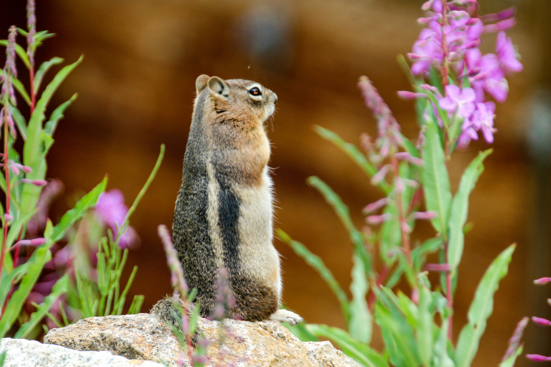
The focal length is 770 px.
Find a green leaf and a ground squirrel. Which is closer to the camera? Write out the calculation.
Green leaf: pixel (462, 209), depth ~ 50.4 cm
Ground squirrel: pixel (228, 202), depth ~ 58.9 cm
Comparison: 50.4 < 58.9
Closer: green leaf
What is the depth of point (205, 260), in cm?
56.4
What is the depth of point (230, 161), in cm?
61.3
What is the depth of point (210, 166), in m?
0.603
